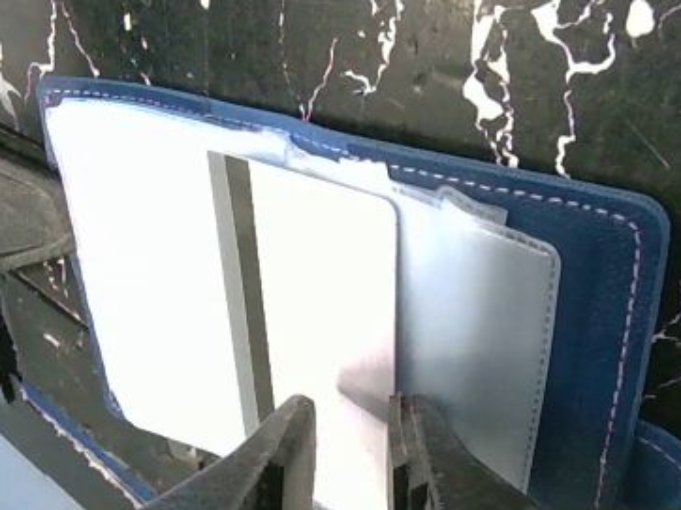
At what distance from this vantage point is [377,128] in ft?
0.46

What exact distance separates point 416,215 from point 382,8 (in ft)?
0.12

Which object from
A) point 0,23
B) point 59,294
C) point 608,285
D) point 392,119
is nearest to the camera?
point 608,285

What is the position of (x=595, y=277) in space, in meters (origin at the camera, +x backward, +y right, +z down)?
(-0.116, 0.041, 0.004)

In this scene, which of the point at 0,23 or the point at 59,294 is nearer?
the point at 0,23

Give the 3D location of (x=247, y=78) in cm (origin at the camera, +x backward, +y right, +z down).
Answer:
(-15.9, -1.9, -3.6)

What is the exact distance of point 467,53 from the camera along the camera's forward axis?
121mm

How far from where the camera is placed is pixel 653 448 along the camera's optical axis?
4.72 inches

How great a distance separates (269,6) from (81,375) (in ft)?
0.64

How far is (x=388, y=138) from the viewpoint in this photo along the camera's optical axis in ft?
0.46

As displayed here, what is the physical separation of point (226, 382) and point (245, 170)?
61 millimetres

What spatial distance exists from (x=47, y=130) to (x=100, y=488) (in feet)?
0.62

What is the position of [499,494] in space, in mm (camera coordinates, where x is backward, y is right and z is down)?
(-87, 19, 29)

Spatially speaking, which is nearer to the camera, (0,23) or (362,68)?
(362,68)

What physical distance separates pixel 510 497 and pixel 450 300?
5.4cm

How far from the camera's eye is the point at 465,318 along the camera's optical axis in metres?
0.14

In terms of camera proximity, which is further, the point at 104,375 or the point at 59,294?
the point at 59,294

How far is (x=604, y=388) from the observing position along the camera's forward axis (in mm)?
121

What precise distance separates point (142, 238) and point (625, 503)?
0.13 m

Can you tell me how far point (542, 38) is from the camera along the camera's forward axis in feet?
0.36

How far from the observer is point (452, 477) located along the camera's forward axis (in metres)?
0.09

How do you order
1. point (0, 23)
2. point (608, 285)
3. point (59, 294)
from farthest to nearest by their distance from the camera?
point (59, 294), point (0, 23), point (608, 285)

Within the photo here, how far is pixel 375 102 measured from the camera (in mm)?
138
